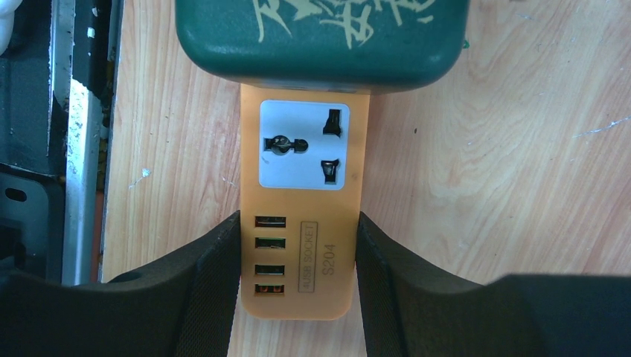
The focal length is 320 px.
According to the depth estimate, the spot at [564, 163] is fifteen centimetres from the camera.
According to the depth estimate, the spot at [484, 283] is seventeen centimetres from the camera.
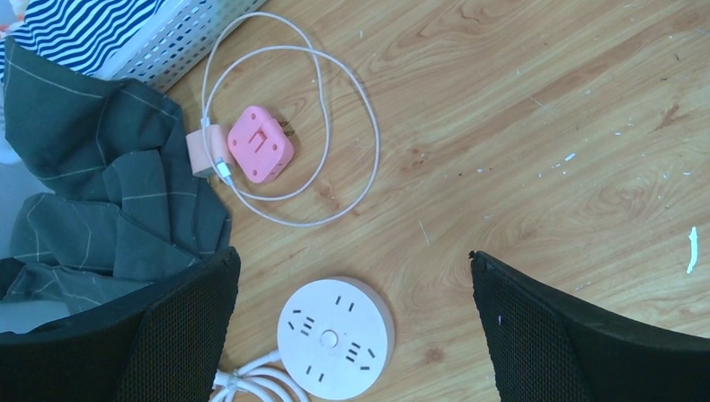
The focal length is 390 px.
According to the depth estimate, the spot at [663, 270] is twenty-eight centimetres from the camera.
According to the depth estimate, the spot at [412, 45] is thirty-six centimetres from the camera.
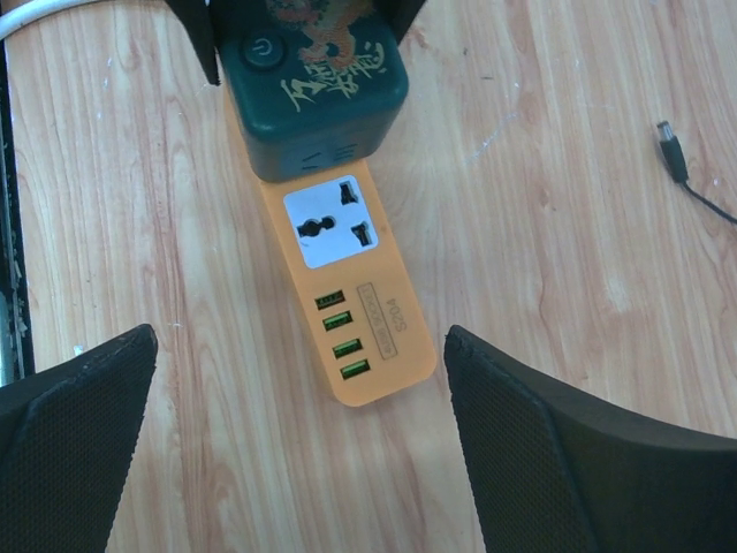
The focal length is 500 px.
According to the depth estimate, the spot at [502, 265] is twenty-seven centimetres from the camera.
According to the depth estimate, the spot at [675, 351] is twenty-nine centimetres from the camera.
